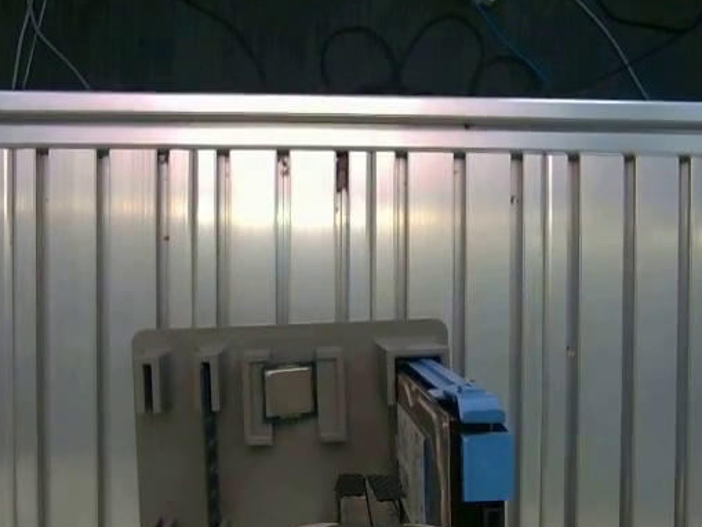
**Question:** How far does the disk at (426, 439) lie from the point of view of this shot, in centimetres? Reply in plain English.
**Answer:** The depth of the disk at (426, 439) is 24.9 centimetres.

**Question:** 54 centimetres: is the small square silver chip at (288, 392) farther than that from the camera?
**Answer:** no

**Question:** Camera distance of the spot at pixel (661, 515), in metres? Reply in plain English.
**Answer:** Relative to the camera, the spot at pixel (661, 515) sits at a depth of 0.379 metres.

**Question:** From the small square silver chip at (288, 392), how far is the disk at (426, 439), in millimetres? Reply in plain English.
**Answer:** A straight line from the small square silver chip at (288, 392) to the disk at (426, 439) would be 122 millimetres long.

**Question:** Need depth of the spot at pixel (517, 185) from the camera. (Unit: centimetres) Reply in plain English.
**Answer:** In camera coordinates, the spot at pixel (517, 185) has a depth of 38.7 centimetres.

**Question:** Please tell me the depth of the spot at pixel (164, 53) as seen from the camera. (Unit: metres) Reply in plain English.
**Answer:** Along the camera's viewing axis, the spot at pixel (164, 53) is 1.196 metres out.

